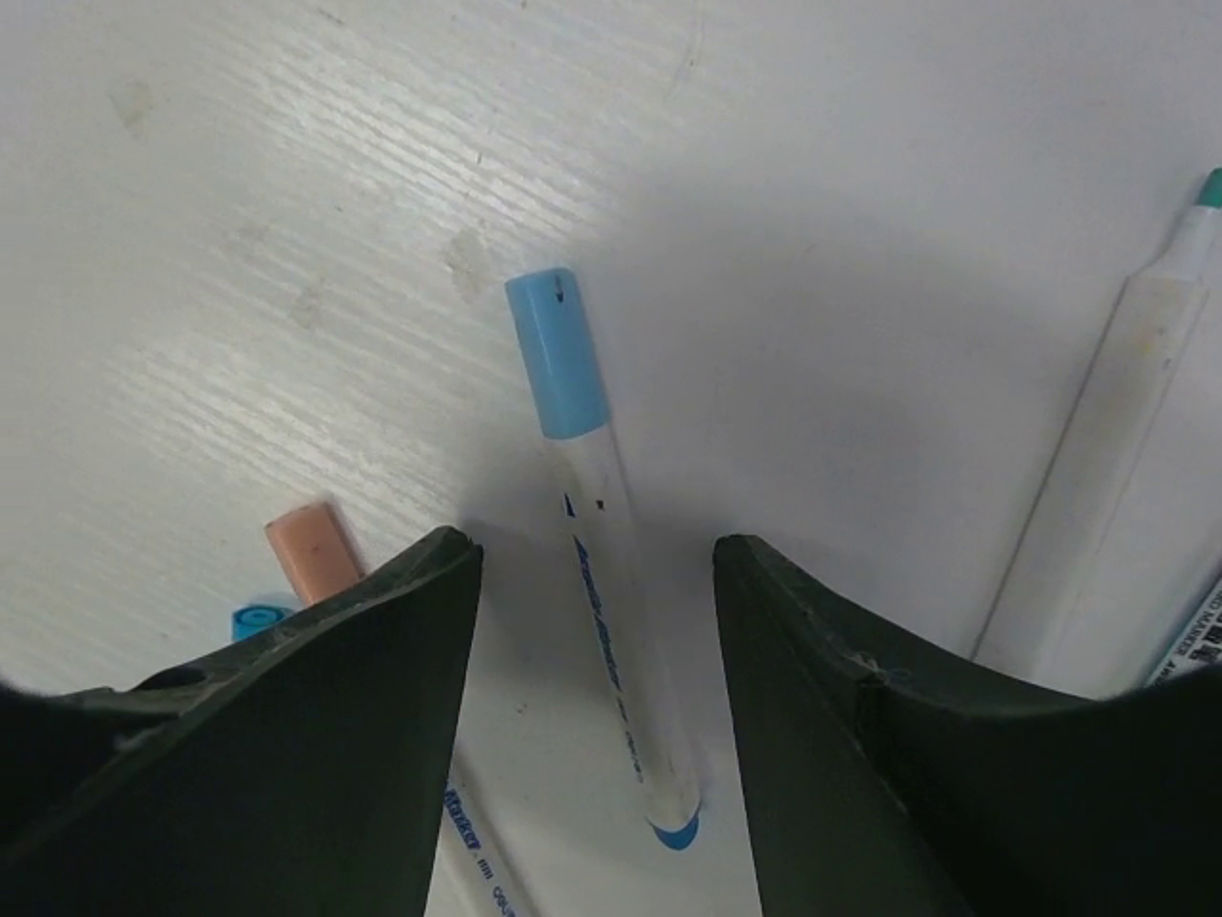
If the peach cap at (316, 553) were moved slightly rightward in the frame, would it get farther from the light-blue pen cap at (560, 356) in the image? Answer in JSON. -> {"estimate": "no"}
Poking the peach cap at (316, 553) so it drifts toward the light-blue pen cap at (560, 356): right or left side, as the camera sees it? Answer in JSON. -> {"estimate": "left"}
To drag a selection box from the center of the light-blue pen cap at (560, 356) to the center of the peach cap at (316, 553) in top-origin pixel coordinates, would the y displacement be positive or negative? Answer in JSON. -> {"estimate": "positive"}
